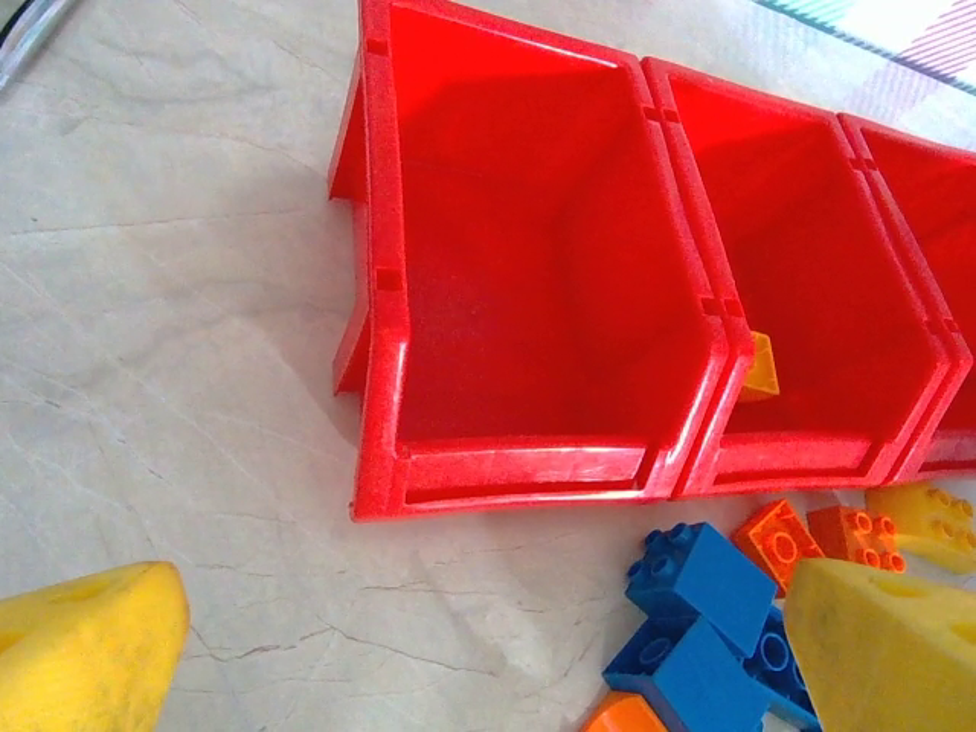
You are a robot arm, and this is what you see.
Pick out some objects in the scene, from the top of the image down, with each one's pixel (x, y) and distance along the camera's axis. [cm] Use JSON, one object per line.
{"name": "red plastic bin", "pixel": [926, 188], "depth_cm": 35.0}
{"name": "red plastic bin", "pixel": [818, 270], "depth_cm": 29.2}
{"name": "red plastic bin", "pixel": [540, 317], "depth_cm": 27.5}
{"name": "yellow toy brick", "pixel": [761, 382], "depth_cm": 28.1}
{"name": "yellow toy brick", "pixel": [932, 523], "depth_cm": 29.2}
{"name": "orange toy brick", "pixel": [842, 532], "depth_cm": 27.2}
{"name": "orange toy brick", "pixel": [775, 539], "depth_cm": 26.1}
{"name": "blue toy brick", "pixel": [685, 569], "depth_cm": 21.6}
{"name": "blue toy brick", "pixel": [682, 667], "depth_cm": 20.1}
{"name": "blue toy brick", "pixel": [773, 668], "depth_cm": 22.4}

